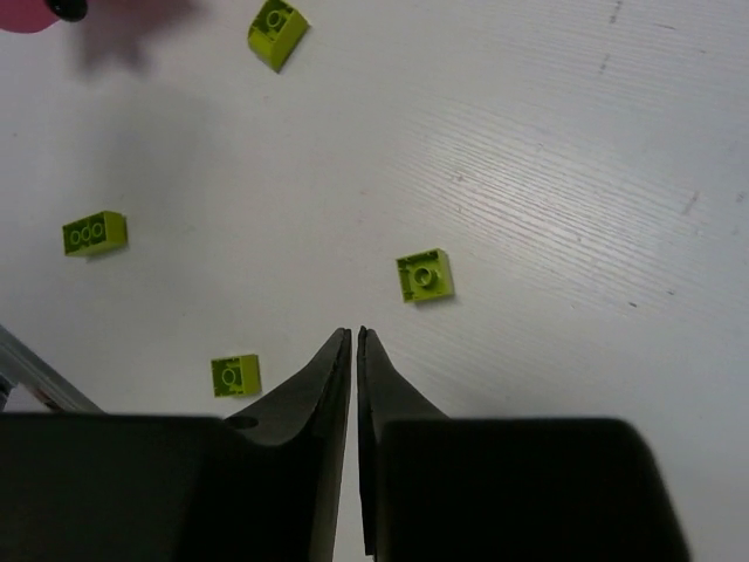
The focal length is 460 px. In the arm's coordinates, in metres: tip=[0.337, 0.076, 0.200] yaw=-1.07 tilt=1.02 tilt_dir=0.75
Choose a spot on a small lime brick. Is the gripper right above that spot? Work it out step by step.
Small lime brick: at (235, 374)
Spot straight below the gripper: (466, 331)
Offset right in the image ≈ -0.185 m
Offset up in the image ≈ -0.037 m
Image right, in the arm's axes = (cos(yaw), sin(yaw)) = (cos(-1.07), sin(-1.07)) = (0.480, -0.877)
Image up, in the arm's axes = (-sin(yaw), cos(yaw)) = (0.877, 0.480)
Move = offset right · image right + offset up · image up = -0.185 · (0.480, -0.877) + (-0.037) · (0.877, 0.480) = (-0.121, 0.144) m
Target = tip + move = (0.337, 0.076) + (-0.121, 0.144) = (0.216, 0.220) m
Length of the move = √((-0.121)² + 0.144²) = 0.188 m
Lined up (within 0.02 m)? 0.188 ≥ 0.02, so no
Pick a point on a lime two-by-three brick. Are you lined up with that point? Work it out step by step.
Lime two-by-three brick: at (100, 233)
Spot straight below the gripper: (466, 331)
Offset right in the image ≈ -0.348 m
Offset up in the image ≈ 0.090 m
Image right, in the arm's axes = (cos(yaw), sin(yaw)) = (cos(-1.07), sin(-1.07)) = (0.480, -0.877)
Image up, in the arm's axes = (-sin(yaw), cos(yaw)) = (0.877, 0.480)
Move = offset right · image right + offset up · image up = -0.348 · (0.480, -0.877) + 0.090 · (0.877, 0.480) = (-0.088, 0.348) m
Target = tip + move = (0.337, 0.076) + (-0.088, 0.348) = (0.249, 0.424) m
Length of the move = √((-0.088)² + 0.348²) = 0.359 m
Lined up (within 0.02 m)? 0.359 ≥ 0.02, so no
